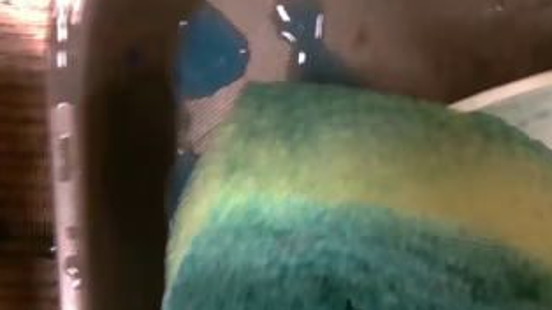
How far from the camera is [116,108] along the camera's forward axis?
93 millimetres

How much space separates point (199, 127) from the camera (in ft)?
0.31

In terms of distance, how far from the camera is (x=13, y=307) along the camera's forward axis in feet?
0.33

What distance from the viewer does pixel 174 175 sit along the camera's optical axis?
9.5cm

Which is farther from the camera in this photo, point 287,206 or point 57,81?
point 57,81

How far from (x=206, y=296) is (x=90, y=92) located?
3.8 centimetres

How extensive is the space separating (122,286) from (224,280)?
0.04 meters

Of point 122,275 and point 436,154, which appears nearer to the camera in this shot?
point 436,154

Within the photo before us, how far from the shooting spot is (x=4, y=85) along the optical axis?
0.09 m

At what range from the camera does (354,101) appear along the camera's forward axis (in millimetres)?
78

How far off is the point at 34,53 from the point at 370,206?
0.182 feet

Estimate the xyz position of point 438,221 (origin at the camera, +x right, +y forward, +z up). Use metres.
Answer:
(0.019, 0.064, -0.008)

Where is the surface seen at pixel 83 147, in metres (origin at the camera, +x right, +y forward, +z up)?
(-0.028, 0.094, 0.001)

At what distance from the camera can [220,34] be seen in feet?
0.29

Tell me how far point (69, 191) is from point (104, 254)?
0.01m

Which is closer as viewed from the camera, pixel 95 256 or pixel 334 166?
pixel 334 166

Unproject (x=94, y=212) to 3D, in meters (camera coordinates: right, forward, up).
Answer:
(-0.028, 0.097, -0.009)

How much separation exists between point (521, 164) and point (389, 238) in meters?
0.02

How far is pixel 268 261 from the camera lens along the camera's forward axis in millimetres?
67

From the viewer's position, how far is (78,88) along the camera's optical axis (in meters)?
0.09

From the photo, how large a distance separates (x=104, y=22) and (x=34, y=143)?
2.2cm
